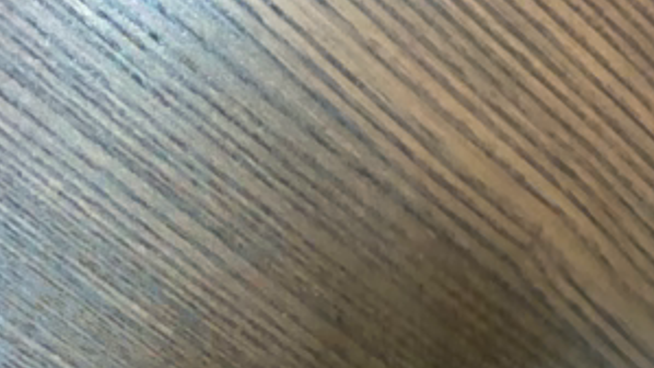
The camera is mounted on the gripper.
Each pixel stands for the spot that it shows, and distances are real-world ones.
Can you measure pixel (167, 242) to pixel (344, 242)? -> about 1.1 in
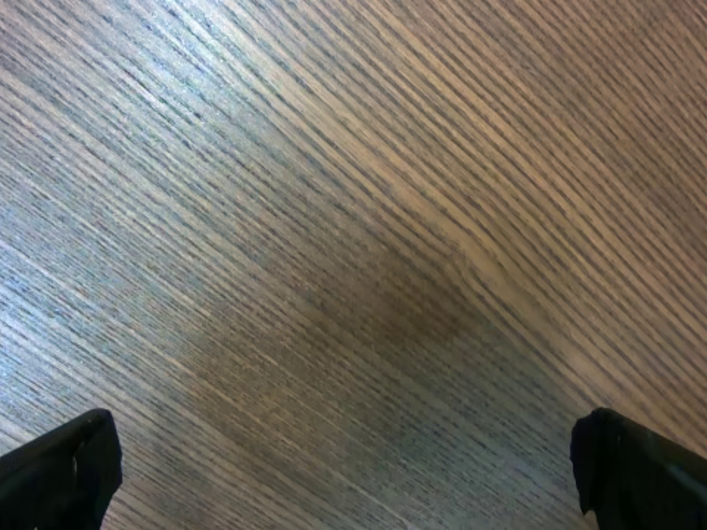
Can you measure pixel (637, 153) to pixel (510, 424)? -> about 3.1 in
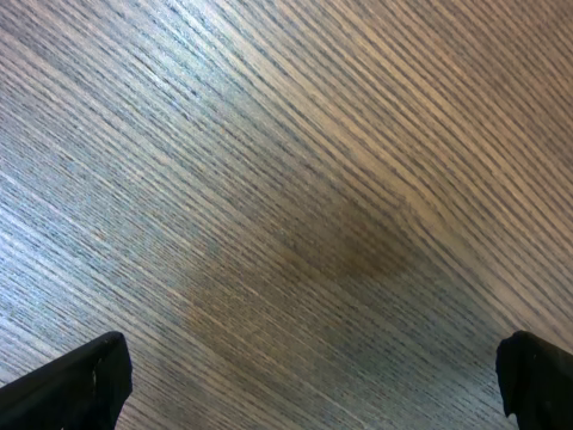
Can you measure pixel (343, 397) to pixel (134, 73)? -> about 4.7 in
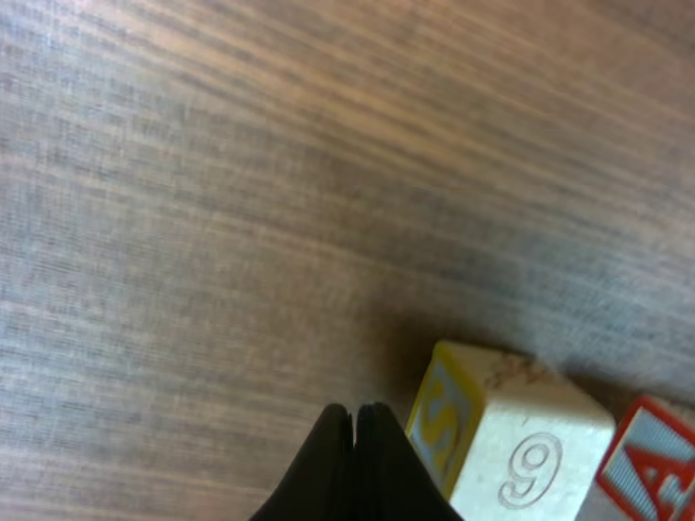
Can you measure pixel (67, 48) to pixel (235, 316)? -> about 2.5 in
